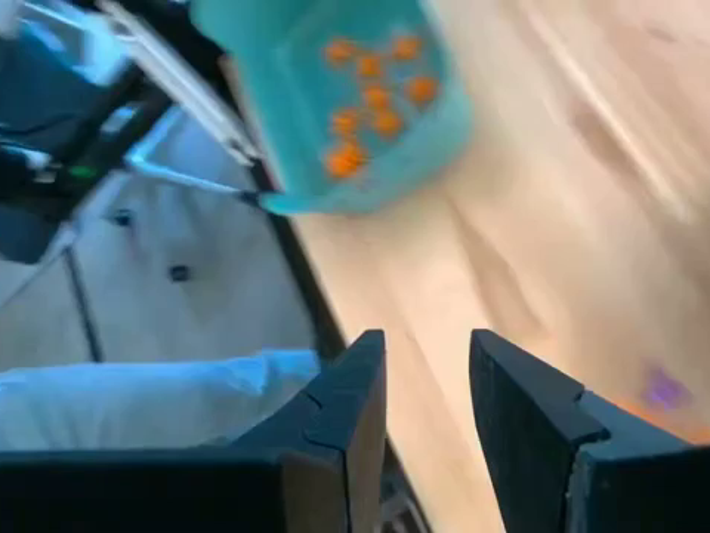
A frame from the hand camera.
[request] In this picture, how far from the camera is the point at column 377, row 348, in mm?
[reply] 92 mm
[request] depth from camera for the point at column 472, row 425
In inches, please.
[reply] 12.1 in
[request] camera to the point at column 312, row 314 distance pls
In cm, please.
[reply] 38.1 cm
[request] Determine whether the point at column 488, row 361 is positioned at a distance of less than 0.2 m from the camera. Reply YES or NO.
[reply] YES
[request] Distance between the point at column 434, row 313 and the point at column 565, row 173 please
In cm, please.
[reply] 12.4 cm
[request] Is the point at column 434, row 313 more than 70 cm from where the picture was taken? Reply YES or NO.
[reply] NO
